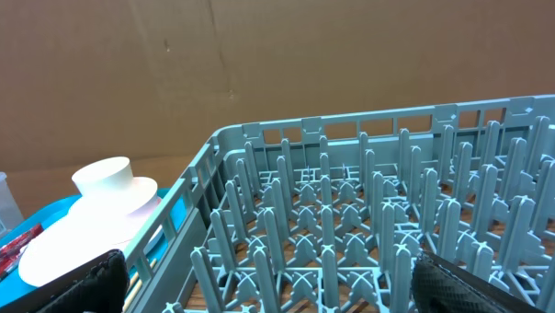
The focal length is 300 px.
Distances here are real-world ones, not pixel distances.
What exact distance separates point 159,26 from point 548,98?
0.591 meters

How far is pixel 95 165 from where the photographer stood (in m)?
0.425

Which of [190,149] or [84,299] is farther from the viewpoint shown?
[190,149]

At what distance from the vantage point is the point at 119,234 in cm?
37.9

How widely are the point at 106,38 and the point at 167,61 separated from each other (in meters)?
0.122

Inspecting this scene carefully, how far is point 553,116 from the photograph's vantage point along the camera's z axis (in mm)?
376

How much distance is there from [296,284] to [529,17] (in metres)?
0.553

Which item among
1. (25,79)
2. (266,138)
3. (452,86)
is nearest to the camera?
(266,138)

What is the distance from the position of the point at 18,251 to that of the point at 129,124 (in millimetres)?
312

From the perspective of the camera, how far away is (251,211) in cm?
40.8

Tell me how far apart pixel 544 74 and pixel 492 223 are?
358mm

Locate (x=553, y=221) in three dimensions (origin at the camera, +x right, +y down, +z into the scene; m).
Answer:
(0.301, 0.071, 0.332)

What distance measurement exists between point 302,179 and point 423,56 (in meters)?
0.307

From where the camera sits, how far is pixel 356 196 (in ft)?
1.291

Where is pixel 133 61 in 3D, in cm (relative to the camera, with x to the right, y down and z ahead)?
(-27.8, -18.4, 56.4)

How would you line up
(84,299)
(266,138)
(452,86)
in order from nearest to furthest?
(84,299) < (266,138) < (452,86)

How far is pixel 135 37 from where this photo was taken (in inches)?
21.42

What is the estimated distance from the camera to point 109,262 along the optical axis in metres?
0.084

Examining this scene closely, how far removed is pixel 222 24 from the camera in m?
0.523

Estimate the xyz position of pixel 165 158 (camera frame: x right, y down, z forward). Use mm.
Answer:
(-246, 5, 648)

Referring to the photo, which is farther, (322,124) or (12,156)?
(12,156)

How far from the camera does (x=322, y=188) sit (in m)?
0.382

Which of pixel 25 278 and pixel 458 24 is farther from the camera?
pixel 458 24
